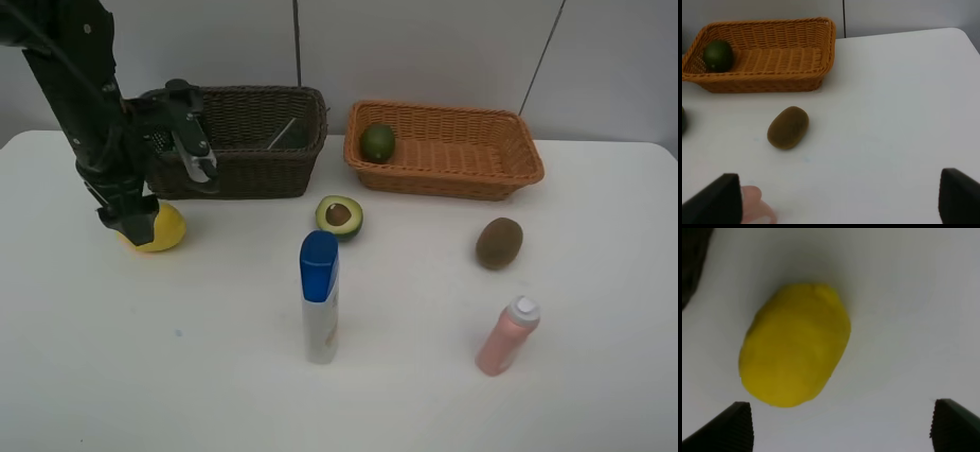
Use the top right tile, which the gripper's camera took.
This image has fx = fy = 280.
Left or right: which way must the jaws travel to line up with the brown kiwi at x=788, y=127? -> left
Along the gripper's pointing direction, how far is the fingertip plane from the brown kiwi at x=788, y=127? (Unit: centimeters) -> 31.3
